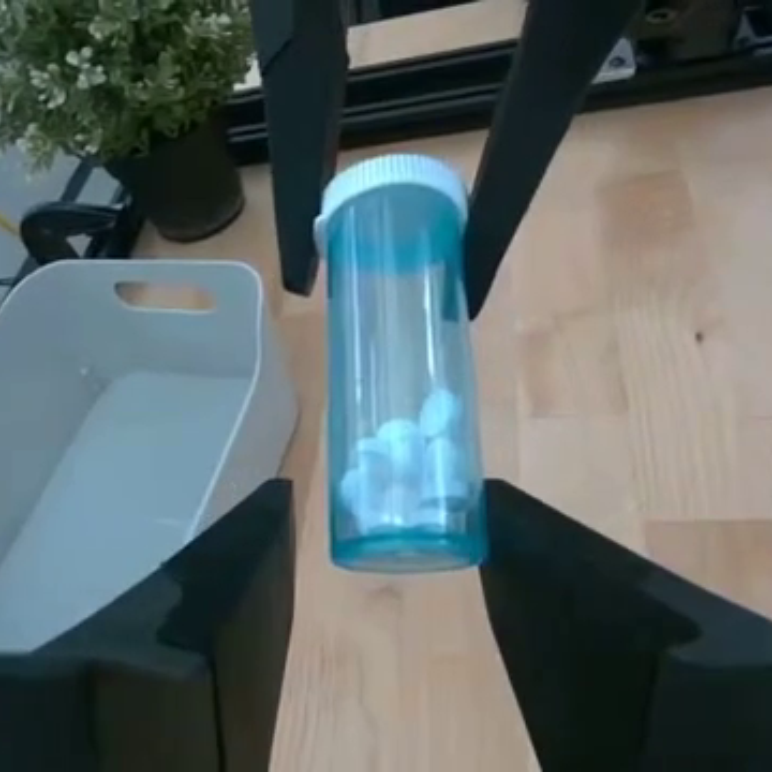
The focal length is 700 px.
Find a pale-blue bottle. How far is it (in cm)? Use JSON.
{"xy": [408, 511], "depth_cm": 9.3}
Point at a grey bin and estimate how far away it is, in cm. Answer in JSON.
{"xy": [101, 429], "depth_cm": 37.2}
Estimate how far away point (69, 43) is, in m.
0.316
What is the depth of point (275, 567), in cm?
8.4
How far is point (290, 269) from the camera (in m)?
0.120
